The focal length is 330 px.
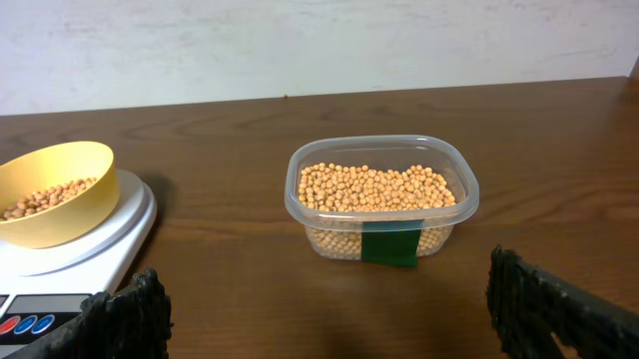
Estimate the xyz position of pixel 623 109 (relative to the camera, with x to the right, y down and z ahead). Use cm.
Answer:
(47.0, -10.5, 49.2)

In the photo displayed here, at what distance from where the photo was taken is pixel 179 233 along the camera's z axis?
1.121ft

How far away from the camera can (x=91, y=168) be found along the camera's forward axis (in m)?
0.339

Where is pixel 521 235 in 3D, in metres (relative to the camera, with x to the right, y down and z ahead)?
(0.198, 0.056, 0.310)

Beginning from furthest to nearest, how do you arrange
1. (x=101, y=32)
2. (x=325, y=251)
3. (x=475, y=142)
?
(x=101, y=32) > (x=475, y=142) > (x=325, y=251)

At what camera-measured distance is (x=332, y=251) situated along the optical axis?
0.936ft

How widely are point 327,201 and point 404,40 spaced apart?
39.1 cm

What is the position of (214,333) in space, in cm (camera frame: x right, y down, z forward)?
(-8.0, 12.2, 25.2)

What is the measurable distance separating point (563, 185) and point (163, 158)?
0.512m

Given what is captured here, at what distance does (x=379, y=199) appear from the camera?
11.84 inches

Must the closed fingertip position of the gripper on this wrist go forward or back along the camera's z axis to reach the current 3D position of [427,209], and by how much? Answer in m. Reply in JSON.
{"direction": "forward", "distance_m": 0.149}

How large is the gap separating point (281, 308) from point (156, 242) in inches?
6.19

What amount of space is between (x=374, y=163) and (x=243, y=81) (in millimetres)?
359

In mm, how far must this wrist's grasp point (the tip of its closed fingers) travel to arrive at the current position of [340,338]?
173

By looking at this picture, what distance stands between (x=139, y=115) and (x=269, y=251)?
0.432m

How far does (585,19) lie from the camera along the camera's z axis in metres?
0.530

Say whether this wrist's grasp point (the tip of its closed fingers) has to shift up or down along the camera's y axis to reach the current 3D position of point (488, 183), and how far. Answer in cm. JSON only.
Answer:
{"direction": "up", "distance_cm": 2.8}

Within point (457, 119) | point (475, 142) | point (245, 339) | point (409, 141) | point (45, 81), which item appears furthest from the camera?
point (45, 81)

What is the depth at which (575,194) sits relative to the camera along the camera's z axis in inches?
13.81

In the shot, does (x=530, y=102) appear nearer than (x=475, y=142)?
No

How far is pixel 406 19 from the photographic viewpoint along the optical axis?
529 mm

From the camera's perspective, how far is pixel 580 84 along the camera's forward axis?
1.879ft

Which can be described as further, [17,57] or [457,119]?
[17,57]

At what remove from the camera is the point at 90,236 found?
11.51 inches

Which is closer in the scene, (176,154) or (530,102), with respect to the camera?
(176,154)

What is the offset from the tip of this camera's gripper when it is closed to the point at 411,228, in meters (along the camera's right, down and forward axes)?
(0.071, 0.003, 0.146)

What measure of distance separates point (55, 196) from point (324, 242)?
0.274 metres
